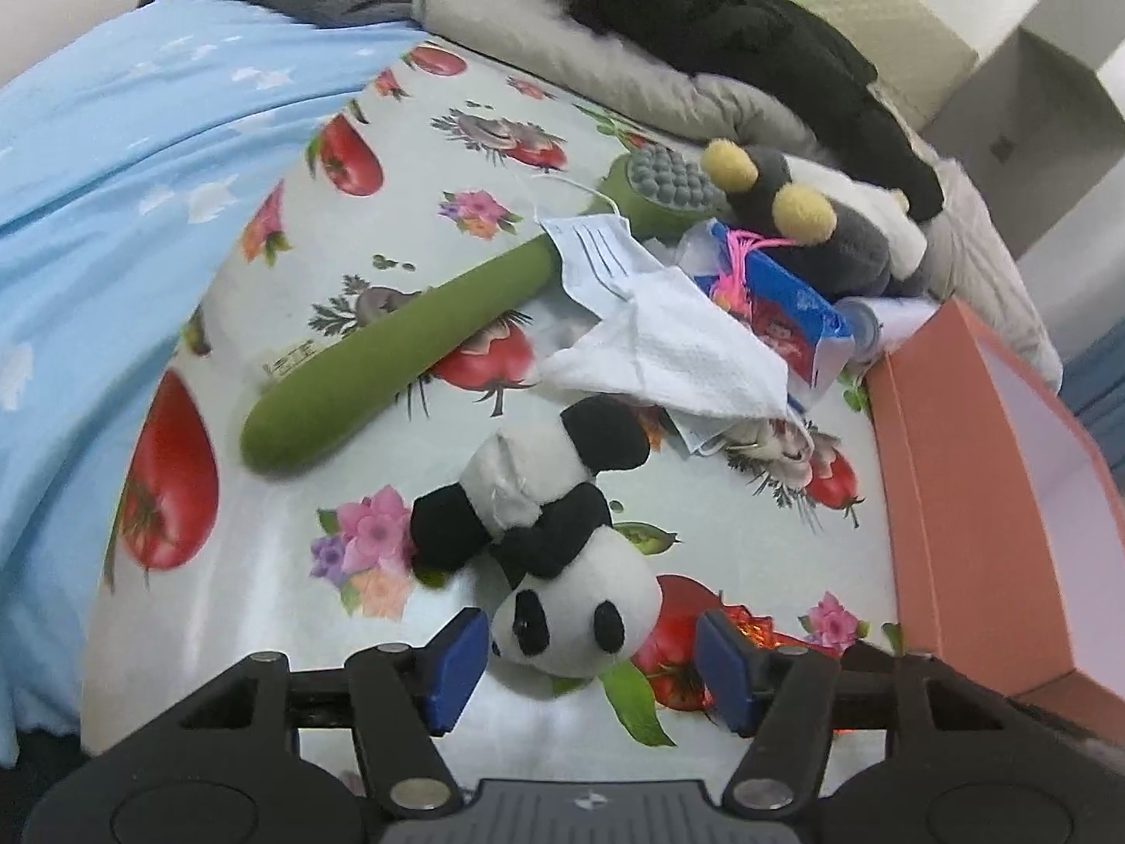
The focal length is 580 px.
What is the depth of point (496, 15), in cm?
50.9
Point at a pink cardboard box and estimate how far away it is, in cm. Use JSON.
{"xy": [1014, 554], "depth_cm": 27.7}
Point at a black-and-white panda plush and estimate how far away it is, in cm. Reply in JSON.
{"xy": [584, 603], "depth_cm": 19.7}
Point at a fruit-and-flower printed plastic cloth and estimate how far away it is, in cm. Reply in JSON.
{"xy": [438, 169], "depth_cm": 37.3}
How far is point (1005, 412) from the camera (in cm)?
31.8
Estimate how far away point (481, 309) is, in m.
0.296
